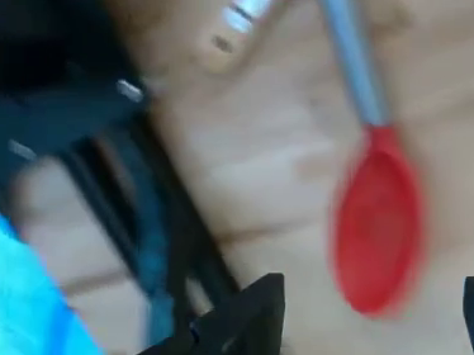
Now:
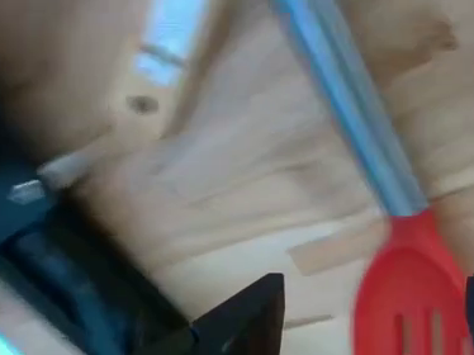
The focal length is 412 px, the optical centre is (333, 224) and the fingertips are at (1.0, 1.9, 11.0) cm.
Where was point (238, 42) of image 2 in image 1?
[292, 10]
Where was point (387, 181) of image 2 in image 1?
[369, 103]
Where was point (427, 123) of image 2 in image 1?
[395, 71]
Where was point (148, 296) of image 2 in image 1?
[183, 196]
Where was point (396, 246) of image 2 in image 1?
[373, 151]
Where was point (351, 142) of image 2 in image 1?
[347, 78]
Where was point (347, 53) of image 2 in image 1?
[356, 16]
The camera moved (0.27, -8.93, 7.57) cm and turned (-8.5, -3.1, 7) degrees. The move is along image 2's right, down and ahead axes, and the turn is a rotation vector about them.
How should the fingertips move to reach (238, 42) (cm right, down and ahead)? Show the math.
In image 1: (292, 10)
Lens distortion: small
Without the rotation = (292, 10) rotated by (8.5, 3.1, -7) degrees = (280, -67)
Shift in y = -67 − 42 = -109 px
Pixels from centre = -67 − 224 = -291 px
Depth = (focal length × move down − pixels from centre × move ahead) ÷ shift = (412 × (-8.93) − (-291) × 7.57) ÷ (-109) = (-3679.16 − (-2202.87)) ÷ (-109) = -1476.29 ÷ (-109) = 13.5 cm
Right of the camera = (x − centre x) × depth ÷ focal length = (238 − 333) × 13.5 ÷ 412 = -3.1 cm
Down from the camera = (y − centre y) × depth ÷ focal length = (42 − 224) × 13.5 ÷ 412 = -6.0 cm
Offset = (right, down, depth) − fingertips = (-3.1, -6.0, 13.5) − (1.0, 1.9, 11.0) = (-4.1, -7.9, 2.5) cm
Between the fingers? no
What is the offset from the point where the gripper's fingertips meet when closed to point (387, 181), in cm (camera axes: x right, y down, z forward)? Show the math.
In image 1: (369, 103)
Lens distortion: small
Without the rotation = (369, 103) rotated by (8.5, 3.1, -7) degrees = (374, 27)
Shift in y = 27 − 181 = -154 px
Pixels from centre = 27 − 224 = -197 px
Depth = (focal length × move down − pixels from centre × move ahead) ÷ shift = (412 × (-8.93) − (-197) × 7.57) ÷ (-154) = (-3679.16 − (-1491.29)) ÷ (-154) = -2187.87 ÷ (-154) = 14.2 cm
Right of the camera = (x − centre x) × depth ÷ focal length = (387 − 333) × 14.2 ÷ 412 = 1.9 cm
Down from the camera = (y − centre y) × depth ÷ focal length = (181 − 224) × 14.2 ÷ 412 = -1.5 cm
Offset = (right, down, depth) − fingertips = (1.9, -1.5, 14.2) − (1.0, 1.9, 11.0) = (0.9, -3.4, 3.2) cm
Between the fingers? no
